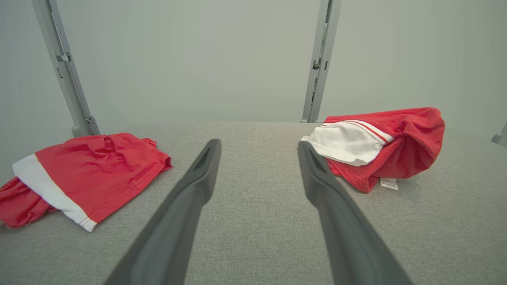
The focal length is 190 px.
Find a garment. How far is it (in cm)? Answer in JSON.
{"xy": [382, 145], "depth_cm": 28.8}
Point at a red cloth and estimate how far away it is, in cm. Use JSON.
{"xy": [414, 126], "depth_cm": 26.2}
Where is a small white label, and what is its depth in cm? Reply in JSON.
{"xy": [388, 182], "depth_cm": 30.9}
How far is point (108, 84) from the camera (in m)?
0.799
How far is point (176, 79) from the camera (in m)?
0.801
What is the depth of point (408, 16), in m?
0.705
